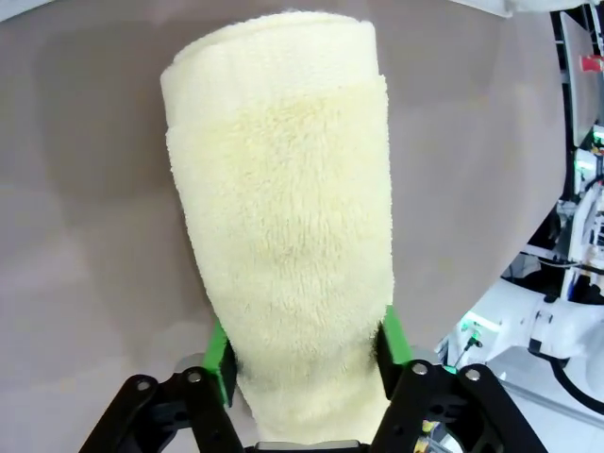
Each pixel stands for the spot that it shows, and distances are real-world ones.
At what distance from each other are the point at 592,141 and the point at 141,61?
84.16 inches

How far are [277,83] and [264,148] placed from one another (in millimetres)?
19

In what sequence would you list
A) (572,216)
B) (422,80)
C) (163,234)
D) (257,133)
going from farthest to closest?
(572,216) → (422,80) → (163,234) → (257,133)

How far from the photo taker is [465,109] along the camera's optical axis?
0.871 ft

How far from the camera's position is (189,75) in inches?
3.65

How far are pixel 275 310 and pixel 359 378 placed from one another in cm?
5.0

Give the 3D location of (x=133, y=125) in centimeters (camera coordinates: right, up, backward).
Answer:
(-7.0, 4.5, -12.6)

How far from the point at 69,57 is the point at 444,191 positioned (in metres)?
0.269

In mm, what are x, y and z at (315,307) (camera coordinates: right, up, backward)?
(5, -25, -113)

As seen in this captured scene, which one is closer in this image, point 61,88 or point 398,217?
point 61,88

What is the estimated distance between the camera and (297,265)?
0.108 meters

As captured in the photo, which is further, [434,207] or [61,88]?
[434,207]

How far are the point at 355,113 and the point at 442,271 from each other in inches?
8.85

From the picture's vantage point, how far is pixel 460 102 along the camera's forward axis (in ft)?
0.850

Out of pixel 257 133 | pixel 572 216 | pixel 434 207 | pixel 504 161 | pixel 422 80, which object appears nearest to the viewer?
pixel 257 133

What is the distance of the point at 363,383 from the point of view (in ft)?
0.436

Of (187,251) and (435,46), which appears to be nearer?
(187,251)

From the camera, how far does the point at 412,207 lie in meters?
0.241

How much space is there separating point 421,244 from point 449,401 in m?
0.179

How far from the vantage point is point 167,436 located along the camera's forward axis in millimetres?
93

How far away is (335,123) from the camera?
98 millimetres

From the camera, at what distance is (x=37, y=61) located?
0.095m

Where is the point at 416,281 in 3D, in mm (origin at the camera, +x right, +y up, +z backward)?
(92, -40, -263)
